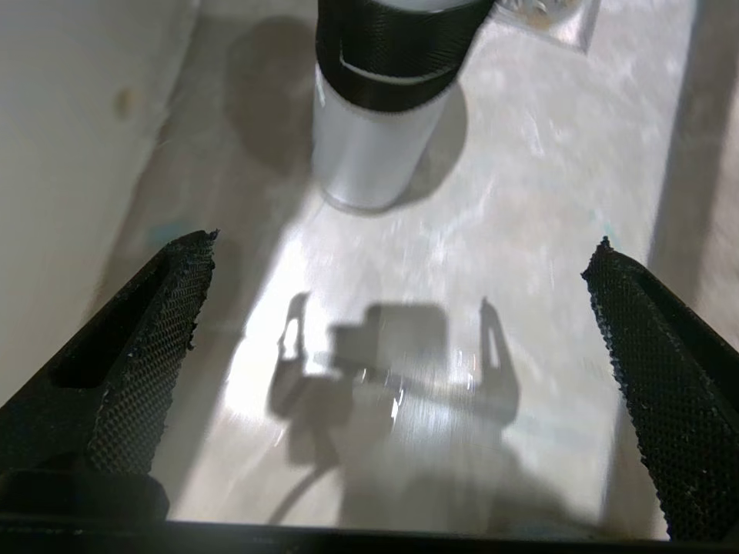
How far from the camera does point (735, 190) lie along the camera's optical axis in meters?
0.274

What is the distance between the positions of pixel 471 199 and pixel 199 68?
0.606 feet

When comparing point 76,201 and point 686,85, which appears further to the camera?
point 686,85

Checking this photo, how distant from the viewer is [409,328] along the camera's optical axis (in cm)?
28.7

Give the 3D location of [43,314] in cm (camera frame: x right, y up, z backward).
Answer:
(-16.0, -1.8, -23.5)

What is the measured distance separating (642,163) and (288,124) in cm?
22.6

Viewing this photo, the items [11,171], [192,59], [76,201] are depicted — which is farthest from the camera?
[192,59]

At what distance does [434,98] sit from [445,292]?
148 mm

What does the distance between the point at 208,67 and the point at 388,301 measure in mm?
180

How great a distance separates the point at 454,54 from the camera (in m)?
0.142

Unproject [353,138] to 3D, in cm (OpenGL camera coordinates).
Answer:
(-0.7, 5.6, -19.8)

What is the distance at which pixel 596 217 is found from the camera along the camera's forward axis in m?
0.312

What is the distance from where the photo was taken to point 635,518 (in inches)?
10.30

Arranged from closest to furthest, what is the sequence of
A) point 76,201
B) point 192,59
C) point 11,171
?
point 11,171 < point 76,201 < point 192,59

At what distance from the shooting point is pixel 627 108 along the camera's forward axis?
12.85 inches

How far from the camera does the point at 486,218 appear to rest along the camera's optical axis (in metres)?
0.304

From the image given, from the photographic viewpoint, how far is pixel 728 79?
0.966 ft

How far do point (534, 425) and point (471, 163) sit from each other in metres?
0.160

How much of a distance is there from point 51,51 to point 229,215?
118 mm

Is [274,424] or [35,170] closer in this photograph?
[35,170]

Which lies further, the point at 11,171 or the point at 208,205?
the point at 208,205

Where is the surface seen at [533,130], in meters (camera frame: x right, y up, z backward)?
(0.103, 0.093, -0.317)

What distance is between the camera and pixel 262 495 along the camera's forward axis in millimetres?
264
